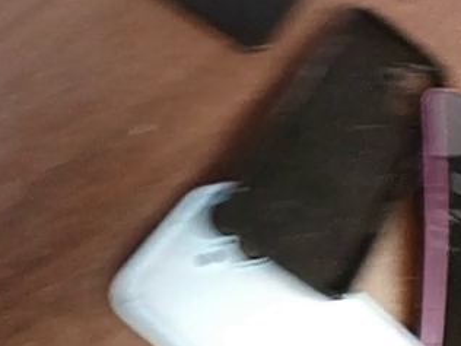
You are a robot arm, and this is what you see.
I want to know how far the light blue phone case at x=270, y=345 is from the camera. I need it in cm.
22
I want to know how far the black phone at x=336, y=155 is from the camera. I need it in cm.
24
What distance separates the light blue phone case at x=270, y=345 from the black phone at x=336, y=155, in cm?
10
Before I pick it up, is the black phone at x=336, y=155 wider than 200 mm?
no
